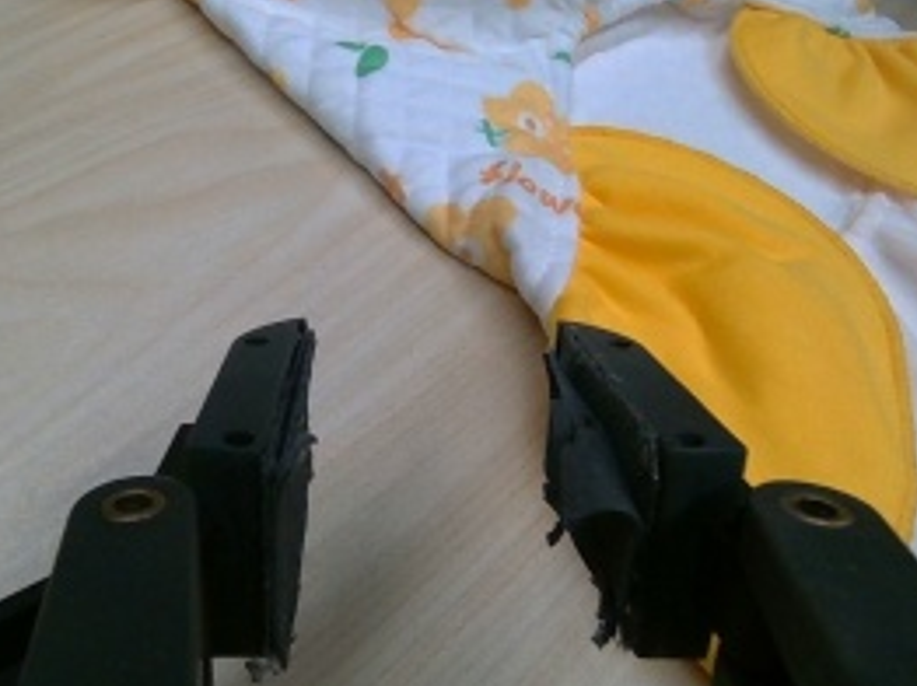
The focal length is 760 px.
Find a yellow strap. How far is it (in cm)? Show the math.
Position in the image: (715, 274)
Opposite edges: (586, 190), (916, 456)
Apparent size = sqrt((916 - 586)**2 + (456 - 190)**2) = 424 px
Physical size ~ 8.7 cm
Distance = focal length * physical size / apparent size = 760 * 8.7 / 424 = 15.6 cm
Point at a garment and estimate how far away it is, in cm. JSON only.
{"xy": [761, 180], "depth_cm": 20.3}
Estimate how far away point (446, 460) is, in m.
0.143
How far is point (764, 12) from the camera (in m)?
0.232
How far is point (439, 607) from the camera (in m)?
0.128
